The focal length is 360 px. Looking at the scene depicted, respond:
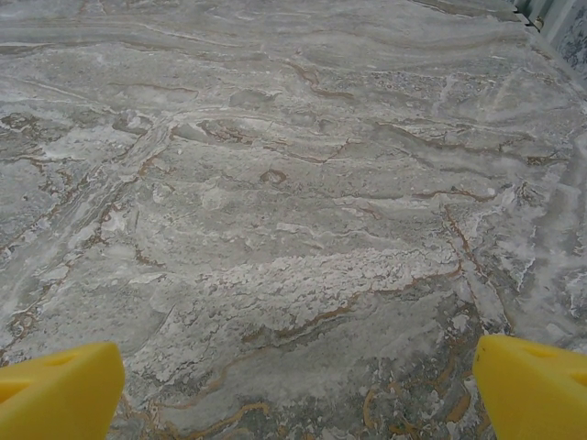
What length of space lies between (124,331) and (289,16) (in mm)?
305

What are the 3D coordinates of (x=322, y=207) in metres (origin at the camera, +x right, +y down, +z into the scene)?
(0.015, -0.007, 0.194)

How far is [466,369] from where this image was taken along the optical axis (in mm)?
144

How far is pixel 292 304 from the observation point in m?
0.160

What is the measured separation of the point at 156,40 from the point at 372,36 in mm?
185

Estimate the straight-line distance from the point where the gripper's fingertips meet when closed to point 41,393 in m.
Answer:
0.055

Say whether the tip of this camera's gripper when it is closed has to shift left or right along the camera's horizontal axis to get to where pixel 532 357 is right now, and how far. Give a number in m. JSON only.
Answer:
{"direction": "right", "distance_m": 0.050}

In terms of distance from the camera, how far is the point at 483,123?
0.240 metres

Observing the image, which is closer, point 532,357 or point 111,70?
point 532,357

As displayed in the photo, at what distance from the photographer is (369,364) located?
0.145 meters

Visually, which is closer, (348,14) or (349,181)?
(349,181)

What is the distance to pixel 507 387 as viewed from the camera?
8.1 cm

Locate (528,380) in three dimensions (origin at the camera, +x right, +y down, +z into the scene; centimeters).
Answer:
(4.9, 3.3, 7.4)

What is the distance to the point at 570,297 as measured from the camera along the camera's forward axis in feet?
0.538

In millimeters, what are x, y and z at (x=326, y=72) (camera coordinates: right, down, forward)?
(25, -113, 274)

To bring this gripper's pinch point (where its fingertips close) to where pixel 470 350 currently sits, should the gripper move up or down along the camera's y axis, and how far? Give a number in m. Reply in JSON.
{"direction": "down", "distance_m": 0.019}

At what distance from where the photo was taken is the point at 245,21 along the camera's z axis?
12.70 inches

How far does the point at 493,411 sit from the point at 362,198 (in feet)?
0.415

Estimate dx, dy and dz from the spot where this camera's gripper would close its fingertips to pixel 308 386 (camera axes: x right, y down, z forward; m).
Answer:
(0.004, 0.030, 0.046)

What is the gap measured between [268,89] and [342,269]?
0.153m

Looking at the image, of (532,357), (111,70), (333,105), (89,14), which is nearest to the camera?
(532,357)

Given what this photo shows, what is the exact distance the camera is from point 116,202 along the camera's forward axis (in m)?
0.194

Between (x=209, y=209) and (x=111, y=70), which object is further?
(x=111, y=70)

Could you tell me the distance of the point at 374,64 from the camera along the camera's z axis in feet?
0.926

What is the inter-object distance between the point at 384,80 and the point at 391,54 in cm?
4.0

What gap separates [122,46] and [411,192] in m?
0.261

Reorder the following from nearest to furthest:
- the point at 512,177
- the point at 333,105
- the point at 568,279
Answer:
the point at 568,279
the point at 512,177
the point at 333,105
